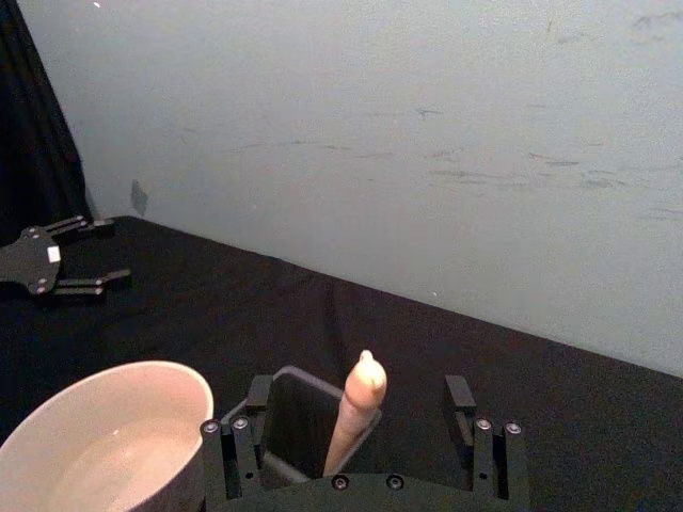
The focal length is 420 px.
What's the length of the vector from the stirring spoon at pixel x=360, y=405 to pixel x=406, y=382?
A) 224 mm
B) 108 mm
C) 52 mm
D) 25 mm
A
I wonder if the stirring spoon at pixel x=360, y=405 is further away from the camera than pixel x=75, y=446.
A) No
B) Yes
A
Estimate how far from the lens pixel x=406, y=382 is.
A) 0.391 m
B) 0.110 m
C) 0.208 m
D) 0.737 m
A
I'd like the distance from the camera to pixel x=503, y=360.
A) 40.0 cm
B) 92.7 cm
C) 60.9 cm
A
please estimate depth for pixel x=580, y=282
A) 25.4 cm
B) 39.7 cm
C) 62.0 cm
B
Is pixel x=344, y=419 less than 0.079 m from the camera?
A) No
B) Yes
A
